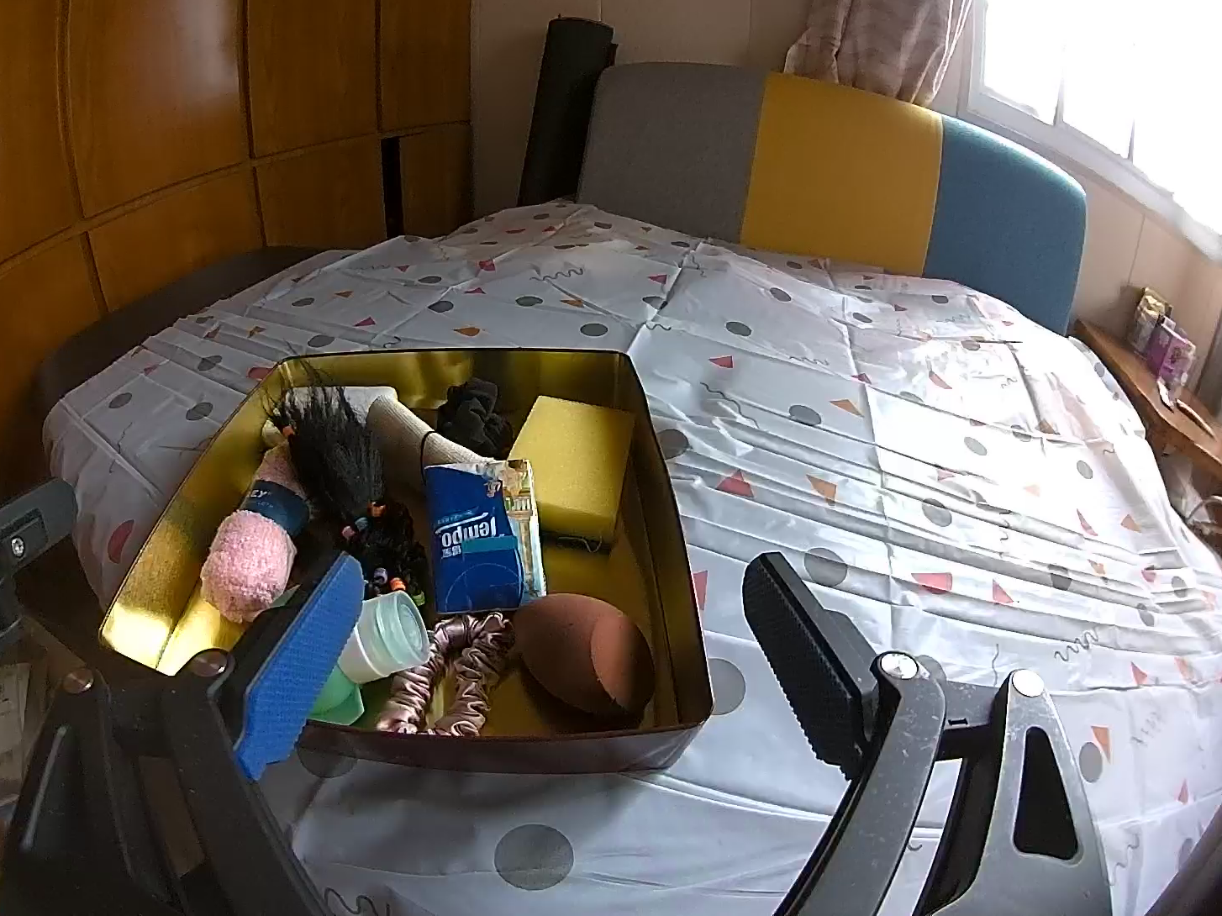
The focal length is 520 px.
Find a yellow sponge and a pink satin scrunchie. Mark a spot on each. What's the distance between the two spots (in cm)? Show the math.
Yellow sponge: pixel (576, 447), depth ~ 31.3 cm
Pink satin scrunchie: pixel (473, 644), depth ~ 22.0 cm
Difference across the image ~ 10.0 cm
Depth difference = 31.3 - 22.0 = 9.3 cm
Straight-line distance = sqrt(difference across the image**2 + depth difference**2) = sqrt(10.0**2 + 9.3**2) = 13.7 cm
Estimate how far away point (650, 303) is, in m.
0.59
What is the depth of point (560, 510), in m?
0.27
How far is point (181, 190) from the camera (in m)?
0.72
